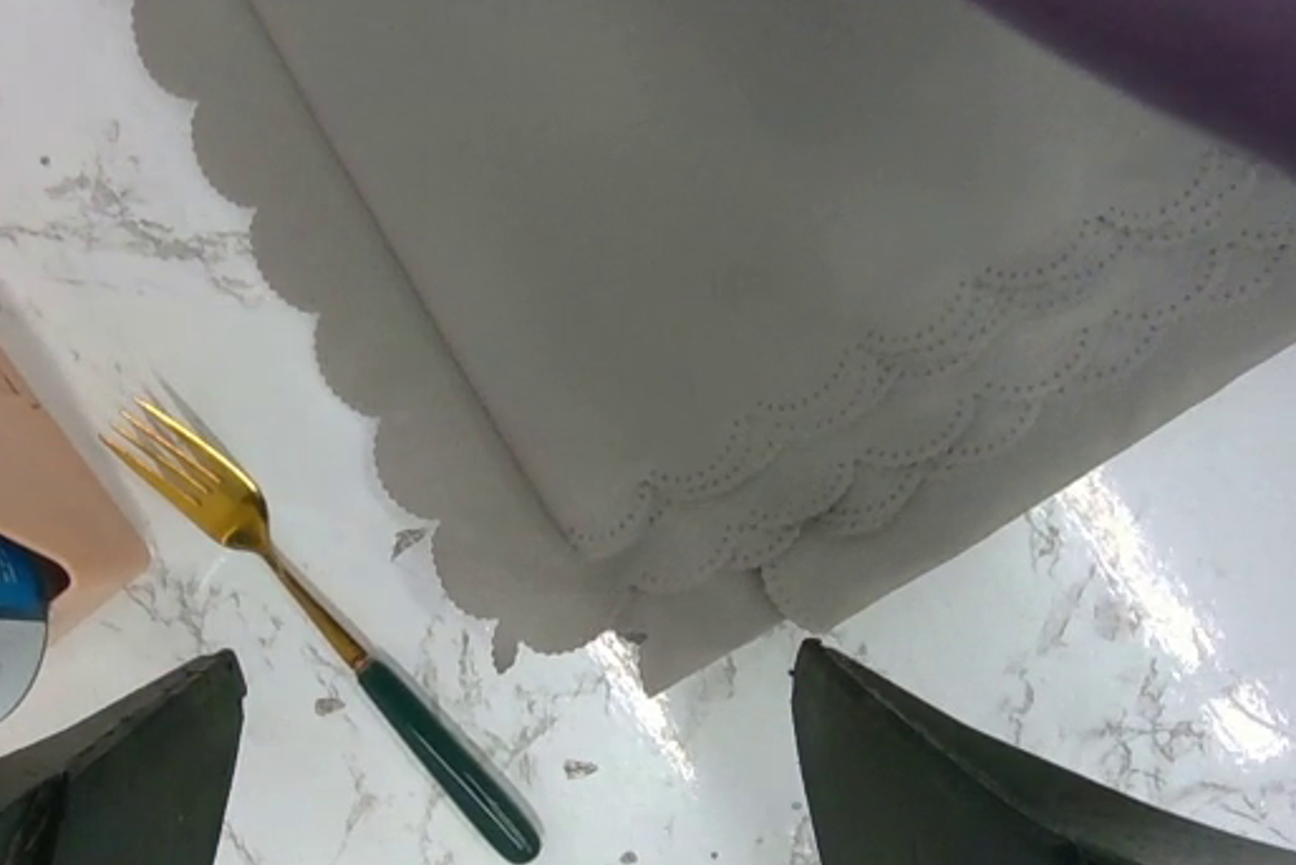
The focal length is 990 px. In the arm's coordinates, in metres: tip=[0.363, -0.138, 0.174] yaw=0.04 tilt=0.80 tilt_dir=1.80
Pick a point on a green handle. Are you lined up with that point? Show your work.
Green handle: at (472, 785)
Spot straight below the gripper: (613, 563)
Offset right in the picture ≈ -0.045 m
Offset up in the picture ≈ -0.072 m
Picture right, in the arm's axes = (cos(yaw), sin(yaw)) = (cos(0.04), sin(0.04)) = (0.999, 0.040)
Picture up, in the arm's axes = (-sin(yaw), cos(yaw)) = (-0.040, 0.999)
Move = offset right * picture right + offset up * picture up = -0.045 * (0.999, 0.040) + (-0.072) * (-0.040, 0.999) = (-0.042, -0.074) m
New position = tip + move = (0.363, -0.138) + (-0.042, -0.074) = (0.321, -0.212) m
Length of the move = sqrt((-0.042)^2 + (-0.074)^2) = 0.085 m
Lined up (within 0.02 m)? 0.085 >= 0.02, so no
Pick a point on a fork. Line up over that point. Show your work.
Fork: at (170, 457)
Spot straight below the gripper: (613, 563)
Offset right in the picture ≈ -0.144 m
Offset up in the picture ≈ 0.033 m
Picture right, in the arm's axes = (cos(yaw), sin(yaw)) = (cos(0.04), sin(0.04)) = (0.999, 0.040)
Picture up, in the arm's axes = (-sin(yaw), cos(yaw)) = (-0.040, 0.999)
Move = offset right * picture right + offset up * picture up = -0.144 * (0.999, 0.040) + 0.033 * (-0.040, 0.999) = (-0.145, 0.027) m
New position = tip + move = (0.363, -0.138) + (-0.145, 0.027) = (0.218, -0.111) m
Length of the move = sqrt((-0.145)^2 + 0.027^2) = 0.147 m
Already lined up (within 0.02 m)? 0.147 >= 0.02, so no
